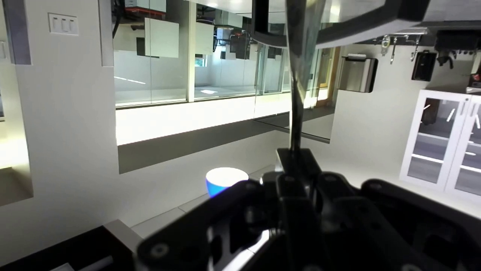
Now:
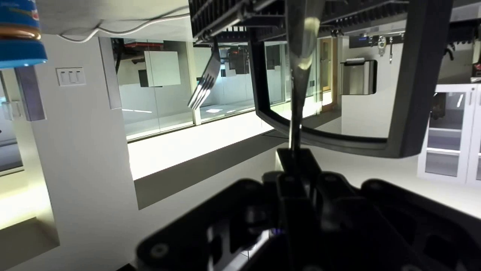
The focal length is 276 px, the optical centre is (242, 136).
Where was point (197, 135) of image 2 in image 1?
[188, 111]
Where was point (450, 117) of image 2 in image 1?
[440, 125]
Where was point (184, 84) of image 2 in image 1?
[181, 59]
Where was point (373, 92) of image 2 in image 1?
[370, 90]
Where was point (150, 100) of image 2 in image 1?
[145, 71]
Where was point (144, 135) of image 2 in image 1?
[134, 104]
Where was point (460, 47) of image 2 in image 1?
[461, 56]
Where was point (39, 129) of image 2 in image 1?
[24, 74]
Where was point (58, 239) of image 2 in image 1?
[32, 191]
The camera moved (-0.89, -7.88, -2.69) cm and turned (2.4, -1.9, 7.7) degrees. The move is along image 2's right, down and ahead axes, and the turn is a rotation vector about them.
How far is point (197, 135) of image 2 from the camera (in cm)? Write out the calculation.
In image 1: (188, 111)
Lens distortion: small
Corrected for the turn = (188, 111) rotated by (-2.4, 1.9, -7.7) degrees = (195, 129)
Shift in y = 129 - 135 = -6 px, too small to triangulate
Depth ~ 435.3 cm
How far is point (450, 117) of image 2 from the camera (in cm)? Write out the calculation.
In image 1: (440, 125)
Lens distortion: small
Corrected for the turn = (440, 125) rotated by (-2.4, 1.9, -7.7) degrees = (451, 109)
Shift in y = 109 - 117 = -8 px, too small to triangulate
Depth ~ 260.8 cm
